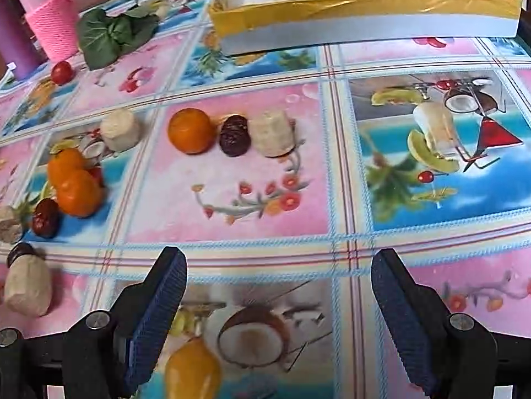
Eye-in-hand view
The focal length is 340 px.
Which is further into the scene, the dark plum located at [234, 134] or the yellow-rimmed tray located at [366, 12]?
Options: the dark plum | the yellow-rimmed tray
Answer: the yellow-rimmed tray
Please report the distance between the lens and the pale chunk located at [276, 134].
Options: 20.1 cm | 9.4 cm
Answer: 20.1 cm
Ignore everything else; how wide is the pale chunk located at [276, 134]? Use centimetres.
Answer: 2.6 cm
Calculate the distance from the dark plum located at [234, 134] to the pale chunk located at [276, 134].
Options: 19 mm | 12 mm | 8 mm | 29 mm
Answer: 29 mm
